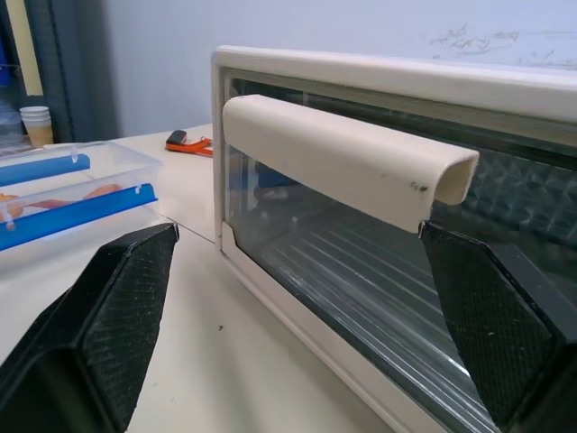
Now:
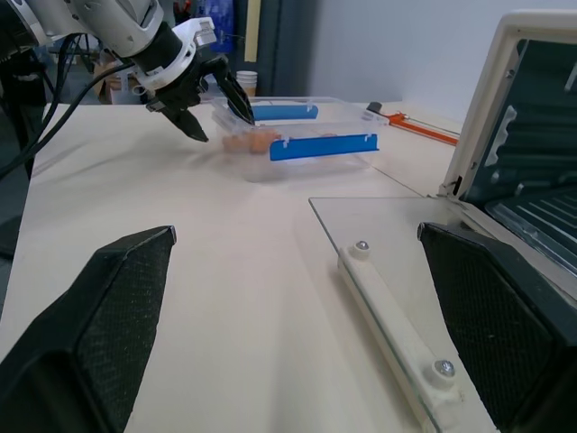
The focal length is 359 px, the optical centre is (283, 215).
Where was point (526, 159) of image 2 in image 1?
[288, 193]
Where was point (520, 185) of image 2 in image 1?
[294, 218]
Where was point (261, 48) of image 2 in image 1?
[46, 76]
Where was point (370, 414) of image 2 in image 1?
out of view
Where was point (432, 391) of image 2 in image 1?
out of view
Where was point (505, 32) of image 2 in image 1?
[220, 71]
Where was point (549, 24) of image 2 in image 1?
[248, 65]
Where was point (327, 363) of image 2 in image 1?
out of view
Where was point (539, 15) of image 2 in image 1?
[238, 55]
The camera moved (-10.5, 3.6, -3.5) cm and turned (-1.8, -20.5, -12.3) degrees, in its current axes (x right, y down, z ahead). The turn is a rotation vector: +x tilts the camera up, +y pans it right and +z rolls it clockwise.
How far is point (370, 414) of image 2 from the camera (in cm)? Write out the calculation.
Same point in image 1: out of view, so can't triangulate
Estimated depth ≈ 17.2 cm
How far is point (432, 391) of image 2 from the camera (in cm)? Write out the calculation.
Same point in image 1: out of view, so can't triangulate
Estimated depth ≈ 16.2 cm
